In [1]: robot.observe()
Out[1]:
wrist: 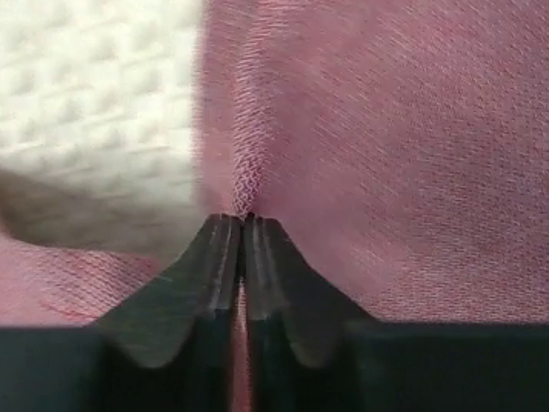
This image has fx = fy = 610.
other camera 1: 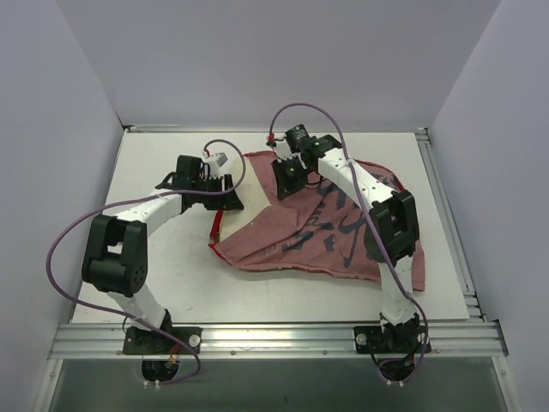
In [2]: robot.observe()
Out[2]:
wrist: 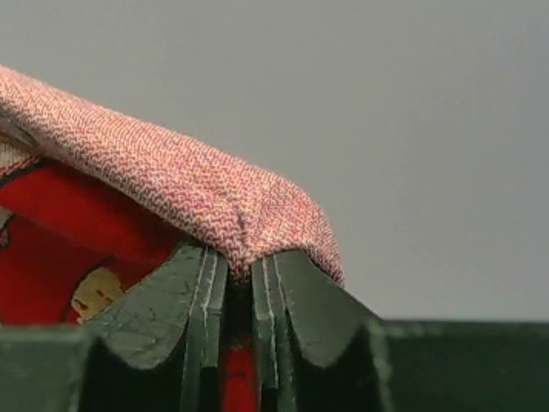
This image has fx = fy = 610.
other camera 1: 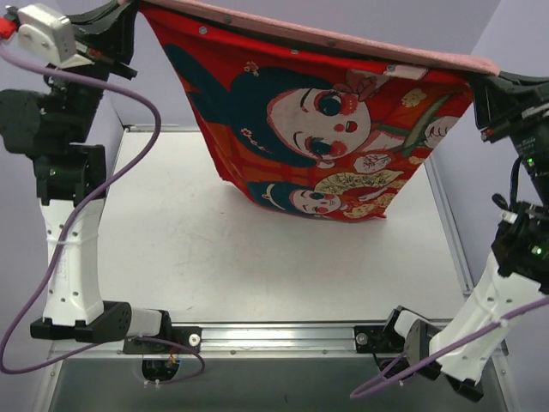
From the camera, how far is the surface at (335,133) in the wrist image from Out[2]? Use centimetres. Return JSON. {"answer_cm": 69.1}
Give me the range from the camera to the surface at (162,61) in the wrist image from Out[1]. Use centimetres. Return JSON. {"answer_cm": 16.2}
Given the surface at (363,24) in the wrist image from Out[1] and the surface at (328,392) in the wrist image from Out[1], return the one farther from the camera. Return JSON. {"answer": "surface at (363,24) in the wrist image from Out[1]"}
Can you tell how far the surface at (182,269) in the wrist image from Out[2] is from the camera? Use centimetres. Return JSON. {"answer_cm": 10.5}
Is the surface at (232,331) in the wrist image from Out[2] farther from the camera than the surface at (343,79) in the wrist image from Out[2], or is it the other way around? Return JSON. {"answer": "surface at (343,79) in the wrist image from Out[2]"}
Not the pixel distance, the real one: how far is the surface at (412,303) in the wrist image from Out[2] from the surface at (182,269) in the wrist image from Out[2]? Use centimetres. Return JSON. {"answer_cm": 72.0}
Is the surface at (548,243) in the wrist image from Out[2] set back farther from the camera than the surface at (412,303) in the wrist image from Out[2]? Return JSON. {"answer": false}
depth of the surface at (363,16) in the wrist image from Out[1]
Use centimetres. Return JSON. {"answer_cm": 14.3}
